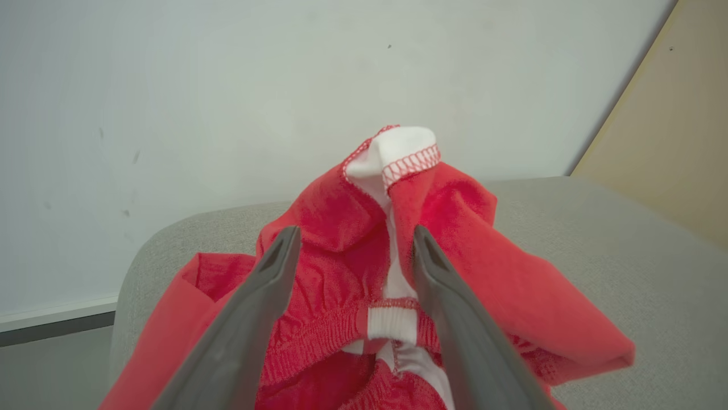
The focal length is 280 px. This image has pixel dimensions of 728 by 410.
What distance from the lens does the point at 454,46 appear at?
44.4 centimetres

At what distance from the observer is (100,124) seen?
0.322 m

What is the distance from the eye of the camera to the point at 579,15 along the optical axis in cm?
49.3

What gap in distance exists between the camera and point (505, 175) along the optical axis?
0.716 meters

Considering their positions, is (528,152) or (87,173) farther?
(528,152)

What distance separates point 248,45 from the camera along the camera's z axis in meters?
0.338

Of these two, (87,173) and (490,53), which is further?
(490,53)

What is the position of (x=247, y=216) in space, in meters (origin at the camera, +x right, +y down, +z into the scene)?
(-0.126, -0.009, 0.291)

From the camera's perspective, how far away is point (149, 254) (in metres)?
0.258

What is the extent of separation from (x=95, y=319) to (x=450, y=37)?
774mm

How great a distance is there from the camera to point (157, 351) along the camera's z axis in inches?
4.42

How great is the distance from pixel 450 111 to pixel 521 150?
27.9 cm

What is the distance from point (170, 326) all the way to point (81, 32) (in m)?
0.362

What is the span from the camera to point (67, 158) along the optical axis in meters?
0.325

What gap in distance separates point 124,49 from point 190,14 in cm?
8.4

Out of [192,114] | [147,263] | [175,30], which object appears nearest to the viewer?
[147,263]

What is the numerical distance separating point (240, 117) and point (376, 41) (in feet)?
0.738

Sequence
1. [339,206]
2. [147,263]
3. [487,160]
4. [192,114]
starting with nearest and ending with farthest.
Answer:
[339,206], [147,263], [192,114], [487,160]

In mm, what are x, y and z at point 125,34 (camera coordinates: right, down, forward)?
(-265, -210, 284)

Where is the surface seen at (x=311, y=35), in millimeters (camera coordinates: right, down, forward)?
(-71, -252, 359)

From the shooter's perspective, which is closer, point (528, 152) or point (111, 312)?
point (111, 312)

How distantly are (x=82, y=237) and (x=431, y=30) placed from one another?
24.10 inches

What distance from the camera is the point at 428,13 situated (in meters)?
0.398
